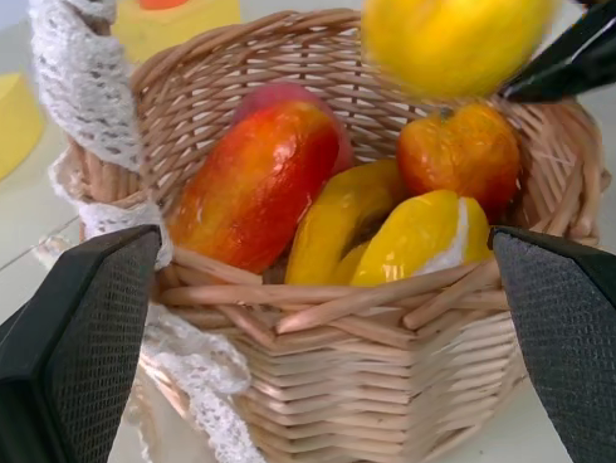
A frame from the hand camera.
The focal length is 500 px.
Operator: Find which of the spot at (400,4) and the mango near (257,184) lies farther from the camera.
Robot: the mango near (257,184)
Operator: Is the spot at (240,58) or is the spot at (247,238) the farther one from the camera?
Robot: the spot at (240,58)
Operator: I want to know how far the spot at (441,315) is from the camera.
Robot: about 5.0 inches
Operator: Estimate the distance between the camera and the spot at (485,78).
Robot: about 5.6 inches
Operator: What's the z-distance of the spot at (350,122) from the camera?
Robot: about 11.6 inches
Operator: What's the straight distance from the spot at (485,78) over to the mango near (257,184)?
Robot: about 3.9 inches
Operator: Report the depth value at the spot at (319,218).
Robot: about 9.0 inches
Operator: In three-dimensional space, how far apart are the spot at (247,238) and the spot at (441,315)?
Robot: about 4.0 inches
